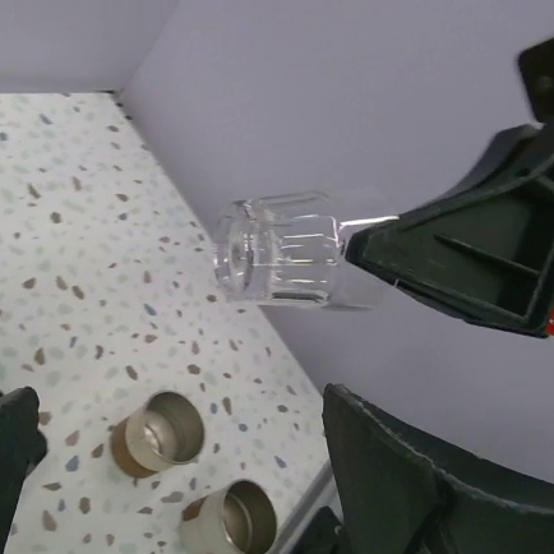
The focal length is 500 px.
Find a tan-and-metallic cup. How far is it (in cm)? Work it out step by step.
Pixel: (156, 421)
Opposite edges: (112, 448), (201, 418)
Span in the image = sqrt((201 - 112)^2 + (448 - 418)^2) = 94 px
Real span: about 9.9 cm
Depth = focal length * real span / span in the image = 500 * 9.9 / 94 = 52.7 cm
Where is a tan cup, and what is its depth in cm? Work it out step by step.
Pixel: (227, 526)
Opposite edges: (187, 549), (272, 508)
Span in the image = sqrt((272 - 187)^2 + (549 - 508)^2) = 94 px
Real span: about 10.1 cm
Depth = focal length * real span / span in the image = 500 * 10.1 / 94 = 53.7 cm
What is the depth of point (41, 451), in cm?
43.9
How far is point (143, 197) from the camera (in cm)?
78.2
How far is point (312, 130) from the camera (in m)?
0.737
